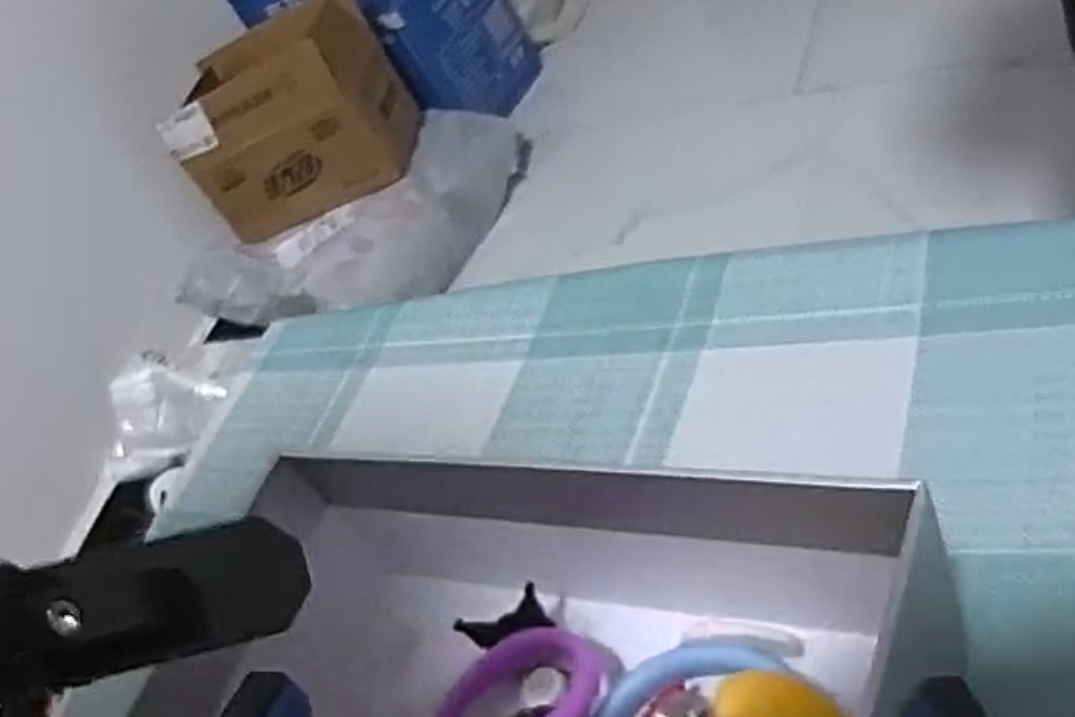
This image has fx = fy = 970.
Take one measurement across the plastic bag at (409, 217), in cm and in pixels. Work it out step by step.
Real span ≈ 44.1 cm
Opposite edges: (238, 322), (522, 150)
Span in the image = √((522 - 238)² + (322 - 150)²) = 332 px
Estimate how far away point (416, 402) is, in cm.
35.9
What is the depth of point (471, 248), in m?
1.214
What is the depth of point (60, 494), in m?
1.055
